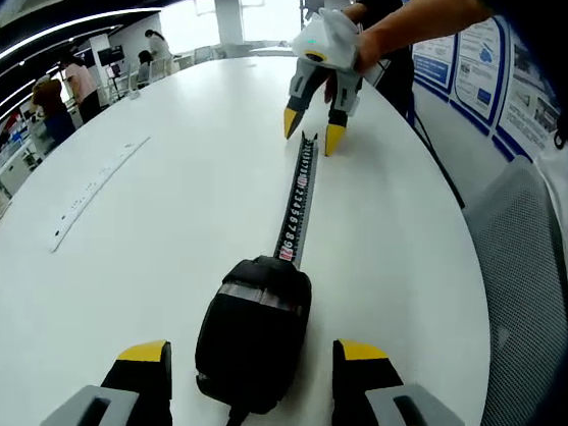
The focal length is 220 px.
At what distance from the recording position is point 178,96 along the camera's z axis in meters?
0.587

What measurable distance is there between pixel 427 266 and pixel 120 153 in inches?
20.96

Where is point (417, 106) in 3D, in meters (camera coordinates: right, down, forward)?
(1.918, -1.558, 2.367)

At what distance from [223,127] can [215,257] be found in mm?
279

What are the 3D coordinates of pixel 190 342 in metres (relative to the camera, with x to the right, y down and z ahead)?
(-0.071, 0.099, 0.132)

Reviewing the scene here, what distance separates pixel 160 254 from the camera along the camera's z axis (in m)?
0.185

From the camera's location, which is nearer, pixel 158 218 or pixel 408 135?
pixel 158 218

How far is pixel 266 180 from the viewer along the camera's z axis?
26.3 centimetres

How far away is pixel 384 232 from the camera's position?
21.6 cm

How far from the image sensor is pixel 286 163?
29.0 centimetres

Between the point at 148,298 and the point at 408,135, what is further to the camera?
the point at 408,135

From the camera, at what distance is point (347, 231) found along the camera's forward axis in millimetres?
214

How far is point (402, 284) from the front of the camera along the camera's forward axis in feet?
0.574

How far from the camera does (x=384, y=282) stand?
0.176m

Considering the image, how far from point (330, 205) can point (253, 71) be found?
0.893 meters

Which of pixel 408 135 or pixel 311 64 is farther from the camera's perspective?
pixel 408 135

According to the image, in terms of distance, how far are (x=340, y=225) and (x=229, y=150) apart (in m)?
0.200
